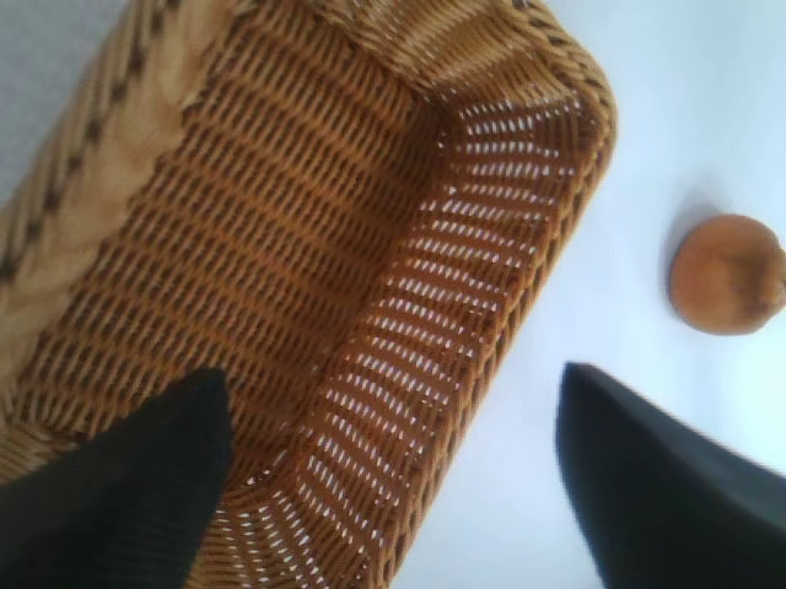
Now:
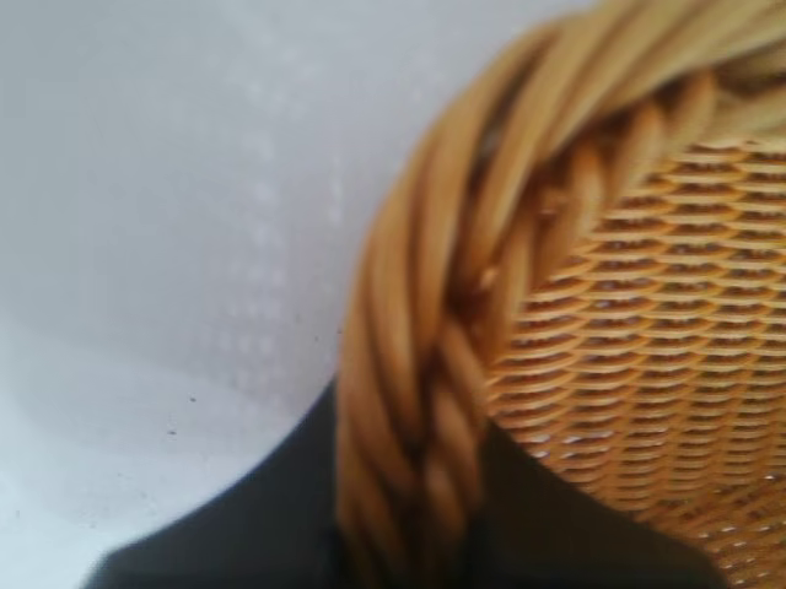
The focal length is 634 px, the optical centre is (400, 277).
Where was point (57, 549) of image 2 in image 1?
out of view
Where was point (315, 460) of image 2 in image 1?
on the gripper
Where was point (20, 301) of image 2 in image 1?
out of view
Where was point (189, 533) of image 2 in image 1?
on the gripper
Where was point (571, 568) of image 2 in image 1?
on the gripper
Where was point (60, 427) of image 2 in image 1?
out of view
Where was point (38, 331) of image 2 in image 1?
out of view
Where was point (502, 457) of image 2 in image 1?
on the gripper
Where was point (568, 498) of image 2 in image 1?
on the gripper
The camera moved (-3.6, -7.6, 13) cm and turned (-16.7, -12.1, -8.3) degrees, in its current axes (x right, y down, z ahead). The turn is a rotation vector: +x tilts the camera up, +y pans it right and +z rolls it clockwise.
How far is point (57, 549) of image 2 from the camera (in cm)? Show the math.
Match in image 1: out of view, so can't triangulate
Estimated depth ~ 19.1 cm
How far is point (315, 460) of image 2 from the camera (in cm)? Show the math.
Match in image 1: it moves with the camera, so can't triangulate
Estimated depth ~ 8.3 cm
